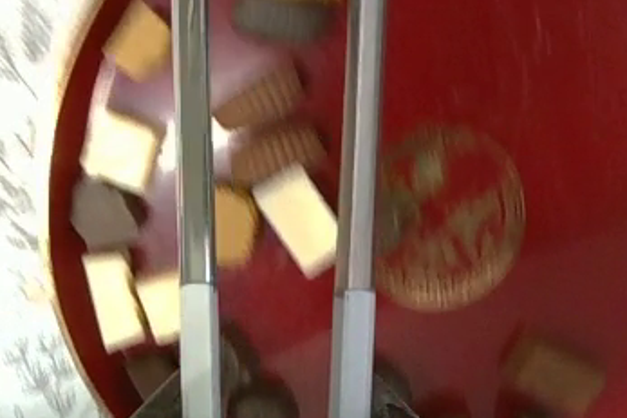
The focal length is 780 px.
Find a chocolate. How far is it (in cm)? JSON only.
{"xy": [282, 22], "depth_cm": 27.0}
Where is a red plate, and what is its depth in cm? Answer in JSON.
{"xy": [617, 51], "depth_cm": 29.1}
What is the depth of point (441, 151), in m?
0.303
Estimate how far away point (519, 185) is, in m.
0.306
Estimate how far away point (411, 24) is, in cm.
28.9
